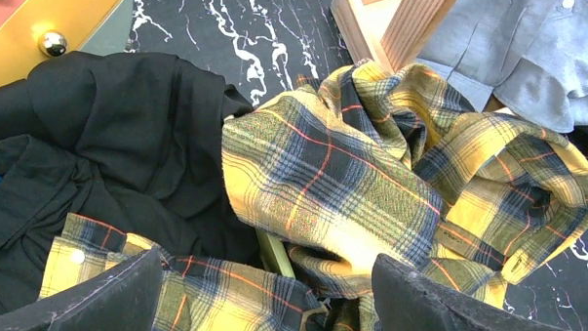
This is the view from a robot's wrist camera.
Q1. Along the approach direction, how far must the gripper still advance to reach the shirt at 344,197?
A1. 2.8 inches more.

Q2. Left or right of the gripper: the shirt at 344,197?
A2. I'd say right.

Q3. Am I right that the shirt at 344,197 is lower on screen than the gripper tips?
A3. No.

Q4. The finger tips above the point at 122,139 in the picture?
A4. No.

